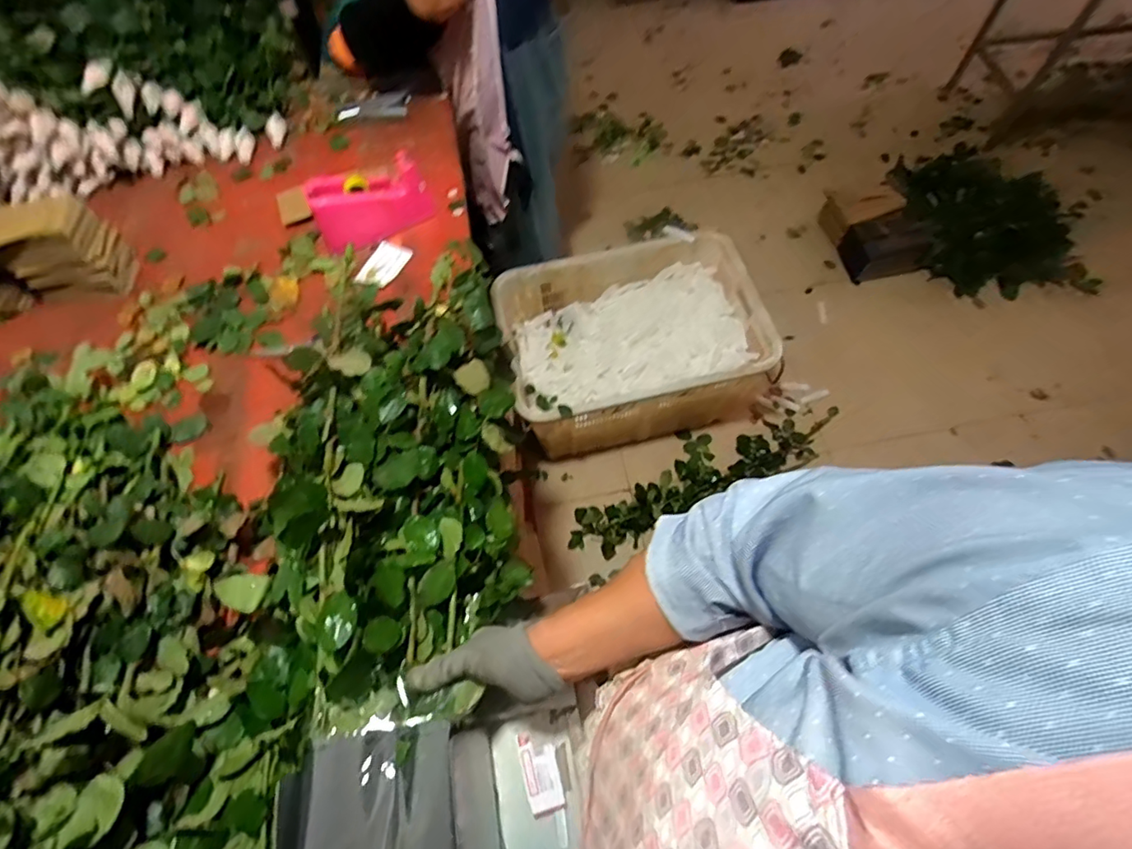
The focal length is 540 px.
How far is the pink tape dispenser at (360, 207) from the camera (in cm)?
93.9
